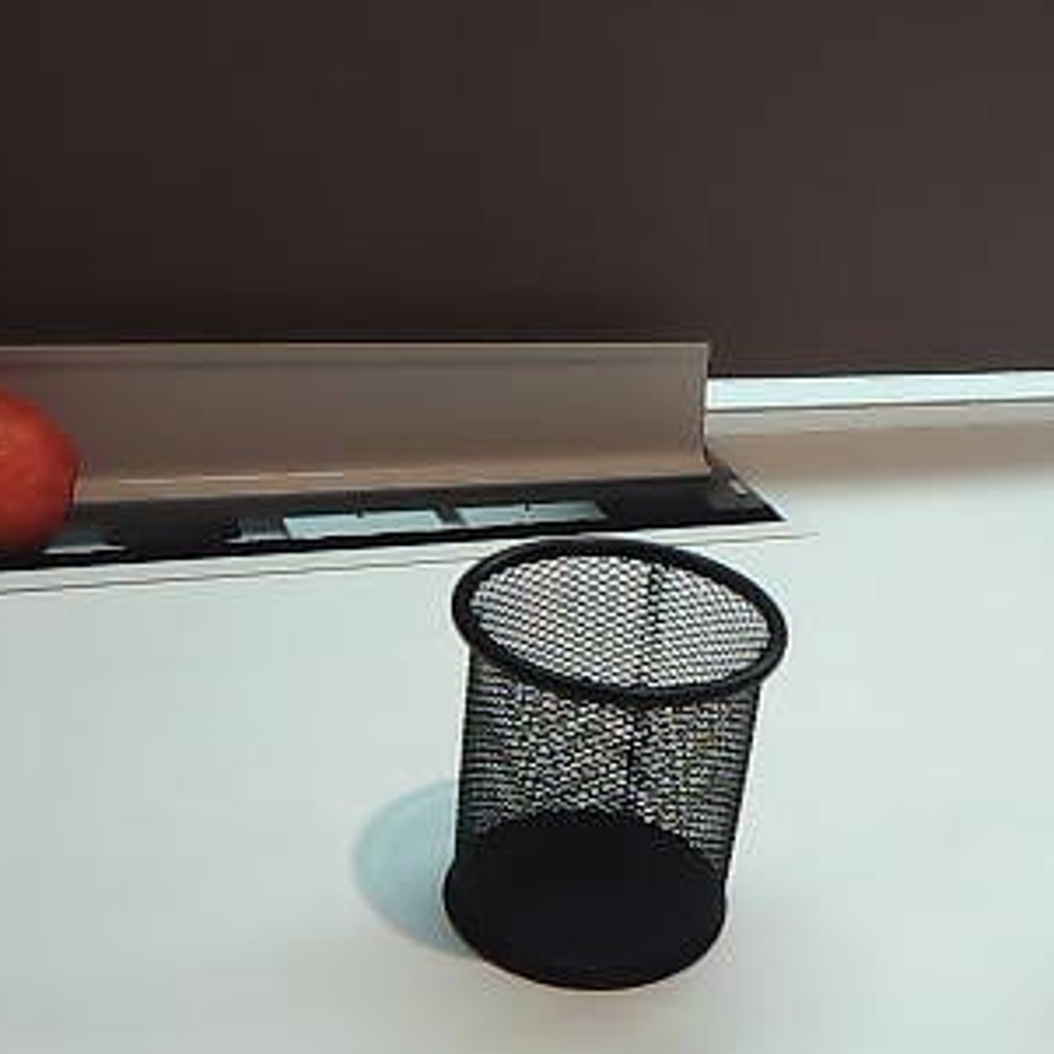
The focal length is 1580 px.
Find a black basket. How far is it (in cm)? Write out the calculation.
Pixel: (621, 656)
Edges: (610, 986), (621, 541)
Apparent size = sqrt((621 - 610)**2 + (986 - 541)**2) = 445 px
Real size ~ 12.8 cm
Distance = focal length * real size / apparent size = 1580 * 12.8 / 445 = 45.4 cm
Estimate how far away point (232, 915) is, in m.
0.449
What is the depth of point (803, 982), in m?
0.456
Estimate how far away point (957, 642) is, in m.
0.660
